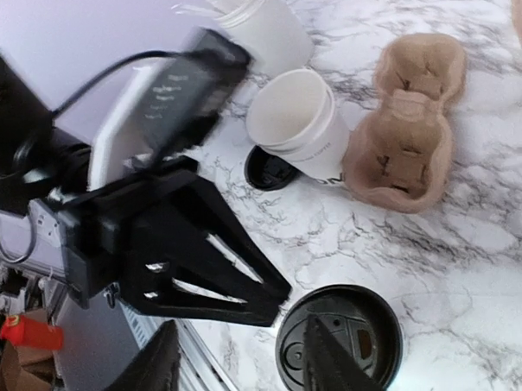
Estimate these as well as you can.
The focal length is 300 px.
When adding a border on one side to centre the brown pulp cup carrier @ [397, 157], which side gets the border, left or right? Right
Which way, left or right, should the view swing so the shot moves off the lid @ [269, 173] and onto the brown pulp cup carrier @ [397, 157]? Right
